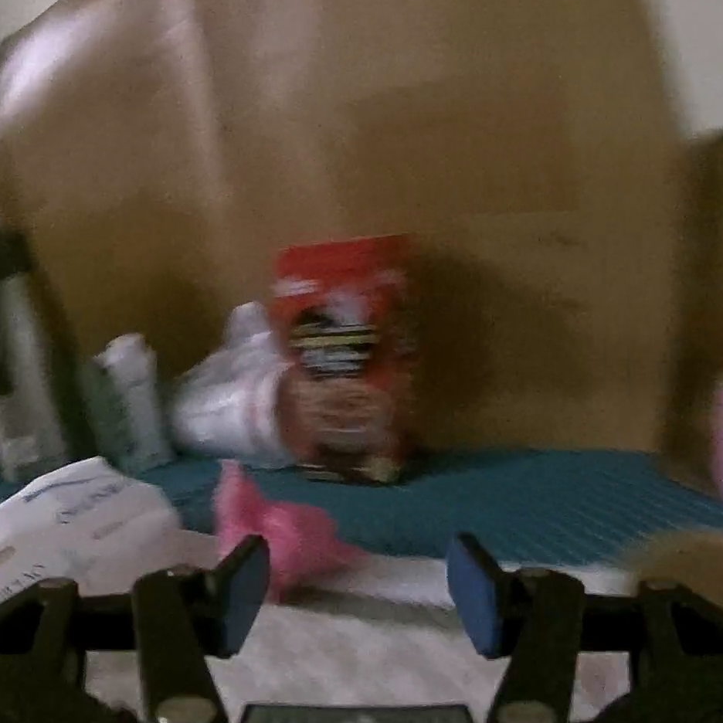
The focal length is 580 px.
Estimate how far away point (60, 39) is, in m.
0.514
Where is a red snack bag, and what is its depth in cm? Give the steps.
Location: (338, 295)
Endpoints: (338, 242), (350, 481)
Span in pixels = sqrt((350 - 338)^2 + (481 - 242)^2) = 239 px
Actual span: about 18.7 cm
Distance from the camera = focal length * actual span / span in pixels = 580 * 18.7 / 239 = 45.4 cm
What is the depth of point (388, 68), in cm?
43.5
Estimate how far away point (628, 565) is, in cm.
21.6
